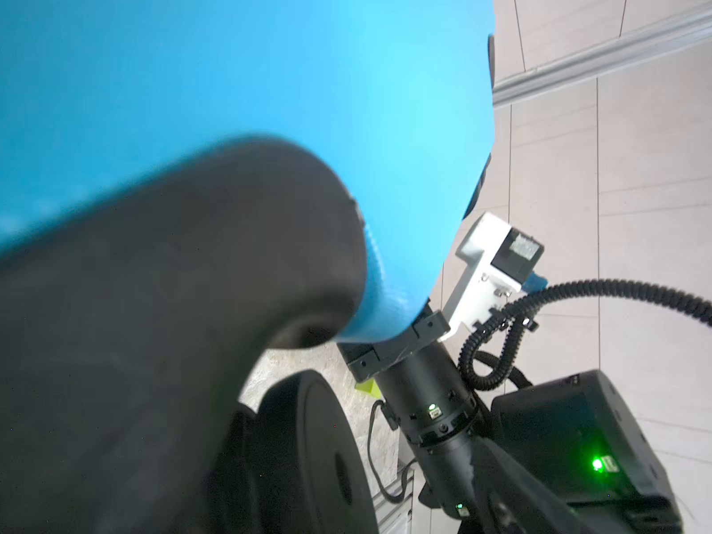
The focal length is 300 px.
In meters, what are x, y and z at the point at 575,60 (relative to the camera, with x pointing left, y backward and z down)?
(-0.386, -0.578, -0.340)

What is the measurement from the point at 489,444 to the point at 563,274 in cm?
59.0

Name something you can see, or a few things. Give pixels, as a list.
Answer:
- blue shell (249, 82)
- blurred black wheel (308, 458)

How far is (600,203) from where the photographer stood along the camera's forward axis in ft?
1.804

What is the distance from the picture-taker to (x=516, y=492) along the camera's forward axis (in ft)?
0.214

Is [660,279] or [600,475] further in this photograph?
[660,279]

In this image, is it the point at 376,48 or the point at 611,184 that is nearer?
the point at 376,48

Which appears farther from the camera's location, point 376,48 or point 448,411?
point 448,411

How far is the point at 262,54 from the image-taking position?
0.047 meters

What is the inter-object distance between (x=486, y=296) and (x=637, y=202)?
1.560 ft

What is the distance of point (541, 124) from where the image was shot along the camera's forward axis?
621 mm

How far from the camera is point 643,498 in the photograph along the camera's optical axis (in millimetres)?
156

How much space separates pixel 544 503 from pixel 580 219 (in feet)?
2.057

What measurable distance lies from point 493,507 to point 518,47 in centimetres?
69.8

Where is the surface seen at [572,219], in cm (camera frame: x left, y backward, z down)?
(-38.7, -56.9, -7.8)

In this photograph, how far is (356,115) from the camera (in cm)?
6.2

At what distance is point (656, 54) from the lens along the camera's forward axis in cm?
53.1

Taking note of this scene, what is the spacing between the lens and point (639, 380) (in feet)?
1.581
